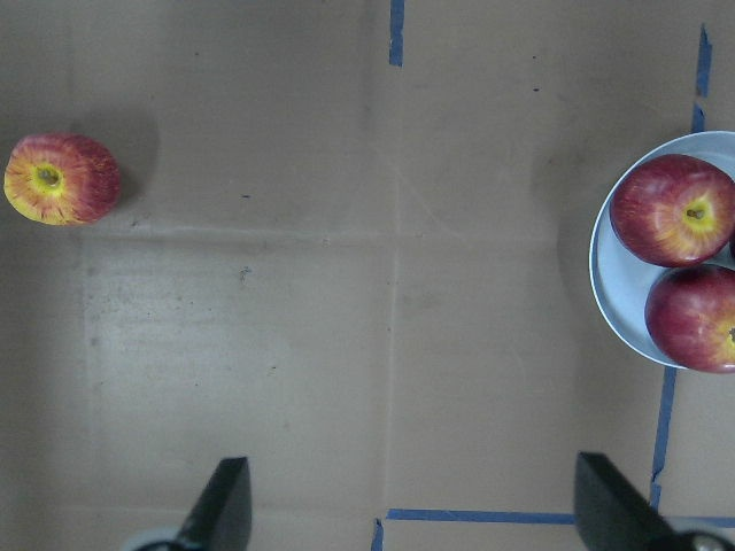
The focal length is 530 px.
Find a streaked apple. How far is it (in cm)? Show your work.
Position in the image: (62, 177)
Edges: (62, 133), (62, 224)
Size in the image = 224 − 133 = 91 px
Physical size ≈ 6.2 cm
Depth = focal length × physical size / size in the image = 530 × 6.2 / 91 = 36.1 cm
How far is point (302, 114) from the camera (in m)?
0.41
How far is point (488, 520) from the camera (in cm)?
46.4
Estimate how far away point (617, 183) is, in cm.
39.7
